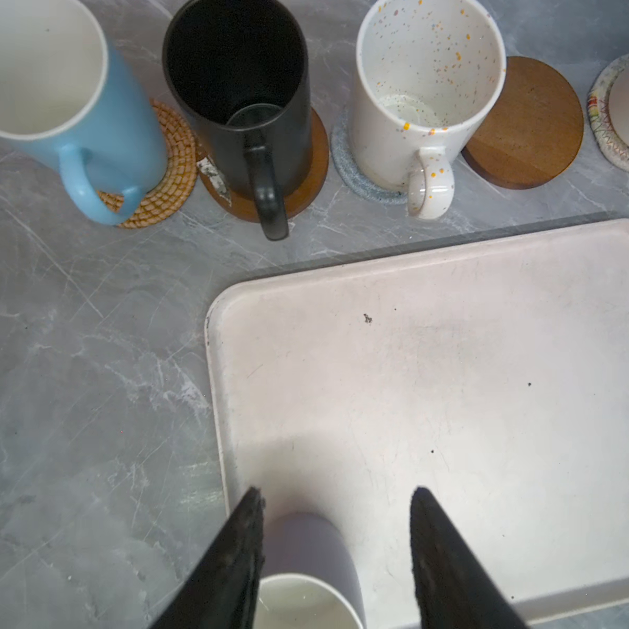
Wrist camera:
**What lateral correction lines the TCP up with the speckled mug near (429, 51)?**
Roughly 6.8 centimetres right.

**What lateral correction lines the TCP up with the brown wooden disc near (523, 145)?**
Roughly 16.2 centimetres right.

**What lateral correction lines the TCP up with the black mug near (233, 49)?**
Roughly 6.5 centimetres left.

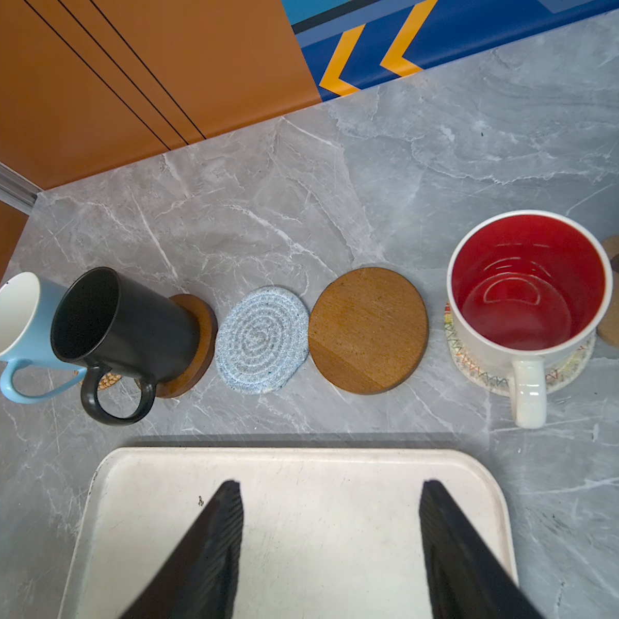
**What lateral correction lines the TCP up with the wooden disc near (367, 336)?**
Roughly 3.0 centimetres right.

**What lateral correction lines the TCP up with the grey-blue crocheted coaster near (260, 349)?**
Roughly 7.1 centimetres left.

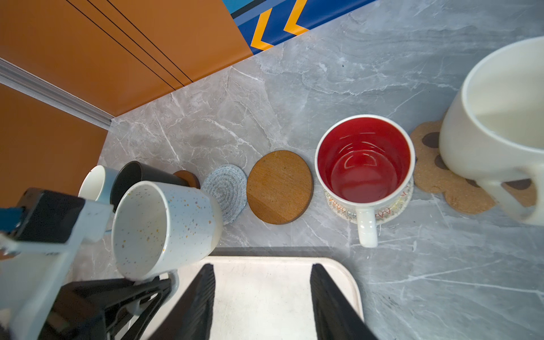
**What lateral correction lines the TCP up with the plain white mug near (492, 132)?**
Roughly 15.1 centimetres right.

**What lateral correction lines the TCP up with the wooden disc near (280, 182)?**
Roughly 2.6 centimetres right.

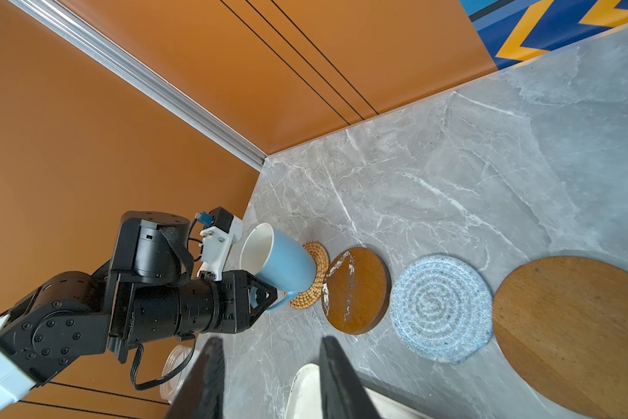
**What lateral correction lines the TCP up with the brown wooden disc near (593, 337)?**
Roughly 23.9 centimetres right.

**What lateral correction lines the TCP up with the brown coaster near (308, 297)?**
Roughly 5.5 centimetres right.

